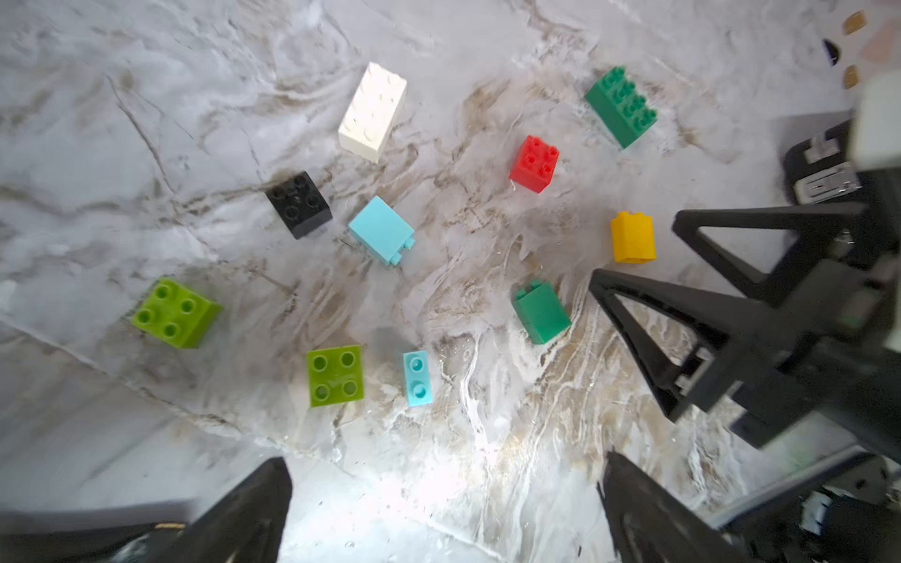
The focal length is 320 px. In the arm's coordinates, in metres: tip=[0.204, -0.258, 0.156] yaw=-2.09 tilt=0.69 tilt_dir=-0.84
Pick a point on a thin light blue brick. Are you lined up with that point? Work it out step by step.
Thin light blue brick: at (418, 377)
Spot straight below the gripper: (396, 402)
Offset right in the image: about 0.010 m
Offset up in the image: about 0.018 m
Image right, in the arm's axes = (cos(yaw), sin(yaw)) = (cos(-2.09), sin(-2.09)) = (-0.496, -0.868)
Image up, in the arm's axes = (-sin(yaw), cos(yaw)) = (0.868, -0.496)
Move = offset right * image right + offset up * image up = 0.010 * (-0.496, -0.868) + 0.018 * (0.868, -0.496) = (0.011, -0.018) m
New position = tip + move = (0.204, -0.258) + (0.011, -0.018) = (0.215, -0.276) m
Length of the move = sqrt(0.011^2 + (-0.018)^2) = 0.021 m
Lined up (within 0.02 m)? 0.021 >= 0.02, so no
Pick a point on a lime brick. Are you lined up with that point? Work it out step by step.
Lime brick: at (337, 375)
Spot straight below the gripper: (396, 402)
Offset right in the image: about -0.040 m
Offset up in the image: about 0.021 m
Image right, in the arm's axes = (cos(yaw), sin(yaw)) = (cos(-2.09), sin(-2.09)) = (-0.496, -0.868)
Image up, in the arm's axes = (-sin(yaw), cos(yaw)) = (0.868, -0.496)
Move = offset right * image right + offset up * image up = -0.040 * (-0.496, -0.868) + 0.021 * (0.868, -0.496) = (0.038, 0.024) m
New position = tip + move = (0.204, -0.258) + (0.038, 0.024) = (0.242, -0.234) m
Length of the move = sqrt(0.038^2 + 0.024^2) = 0.045 m
Lined up (within 0.02 m)? 0.045 >= 0.02, so no
